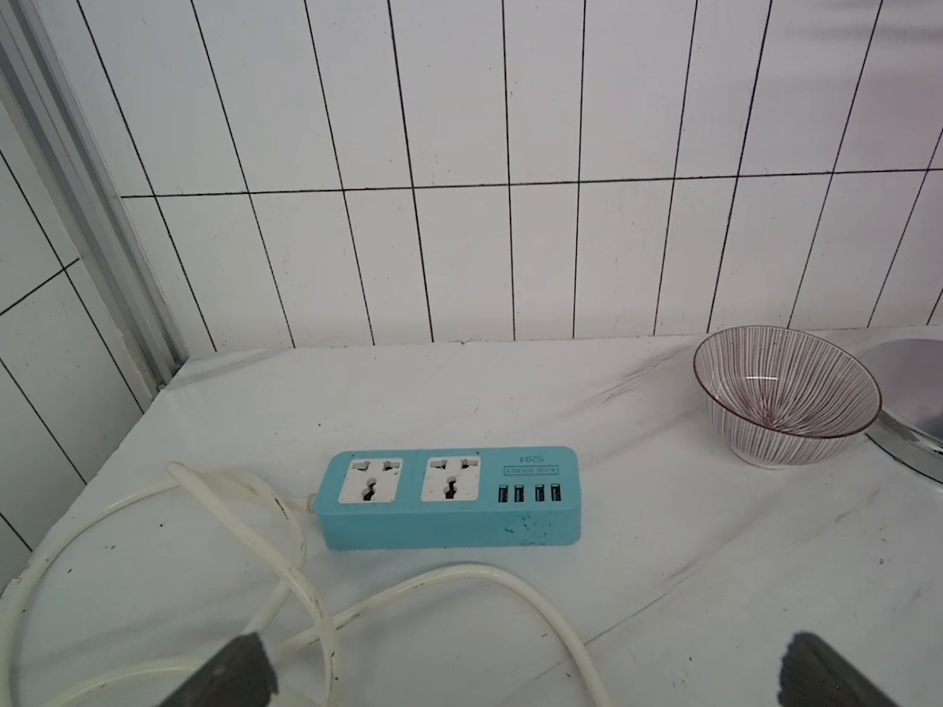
the power strip at (398, 499) maximum length (centimetres) ... 15.3
depth to the power strip at (398, 499) (centimetres) ... 30.4
